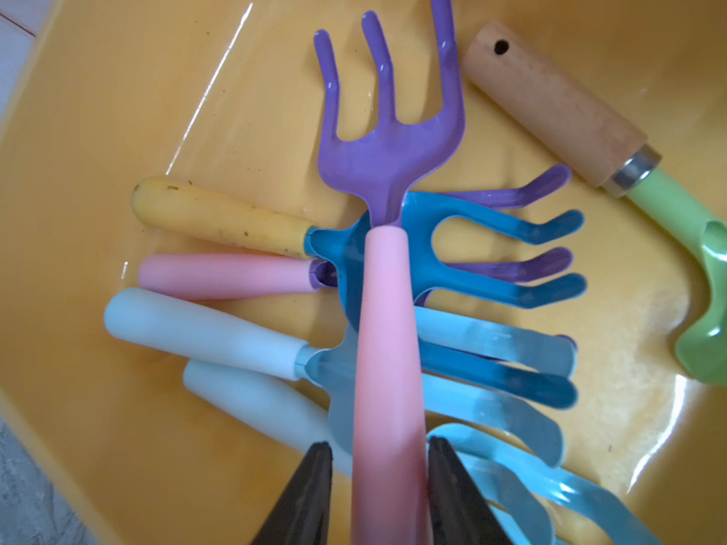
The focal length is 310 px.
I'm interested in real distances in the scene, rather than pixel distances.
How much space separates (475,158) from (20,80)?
0.190 meters

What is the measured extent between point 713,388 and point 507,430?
0.260 feet

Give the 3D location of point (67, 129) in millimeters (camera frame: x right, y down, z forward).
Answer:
(-132, -60, 144)

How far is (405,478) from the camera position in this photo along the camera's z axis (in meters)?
0.074

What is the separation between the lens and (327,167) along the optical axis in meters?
0.147

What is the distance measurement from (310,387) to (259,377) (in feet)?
0.080

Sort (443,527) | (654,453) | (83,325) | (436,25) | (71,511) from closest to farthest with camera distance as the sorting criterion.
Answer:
(443,527), (654,453), (436,25), (83,325), (71,511)

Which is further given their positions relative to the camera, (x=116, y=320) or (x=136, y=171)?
(x=136, y=171)

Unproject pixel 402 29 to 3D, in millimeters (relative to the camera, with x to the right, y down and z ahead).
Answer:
(20, -114, 154)

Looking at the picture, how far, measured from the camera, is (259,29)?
0.585 feet

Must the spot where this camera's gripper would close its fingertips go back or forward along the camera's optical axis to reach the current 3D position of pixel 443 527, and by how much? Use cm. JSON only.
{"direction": "back", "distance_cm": 2.8}

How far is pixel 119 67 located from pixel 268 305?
12.4 centimetres

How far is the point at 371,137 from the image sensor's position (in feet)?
0.465

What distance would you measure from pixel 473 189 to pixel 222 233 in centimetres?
12.0

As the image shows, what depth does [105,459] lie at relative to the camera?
121mm

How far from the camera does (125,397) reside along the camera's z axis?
0.147m

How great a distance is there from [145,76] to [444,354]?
0.618ft

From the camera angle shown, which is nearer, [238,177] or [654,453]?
[654,453]

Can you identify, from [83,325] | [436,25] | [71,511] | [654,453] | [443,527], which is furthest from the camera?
[71,511]

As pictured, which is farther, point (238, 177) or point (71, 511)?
point (71, 511)

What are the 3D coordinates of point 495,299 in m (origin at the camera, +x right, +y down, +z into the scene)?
(0.053, 0.010, 0.119)

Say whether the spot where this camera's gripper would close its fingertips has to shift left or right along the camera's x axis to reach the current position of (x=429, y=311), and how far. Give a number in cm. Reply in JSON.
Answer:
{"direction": "right", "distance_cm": 2.2}

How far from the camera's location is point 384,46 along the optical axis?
147 mm

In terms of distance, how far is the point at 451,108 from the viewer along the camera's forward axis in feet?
0.430

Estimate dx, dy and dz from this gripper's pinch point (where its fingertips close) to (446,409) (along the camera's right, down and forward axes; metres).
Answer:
(0.029, 0.000, 0.027)

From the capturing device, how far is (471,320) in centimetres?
11.7

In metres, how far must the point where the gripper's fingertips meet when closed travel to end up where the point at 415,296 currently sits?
0.051
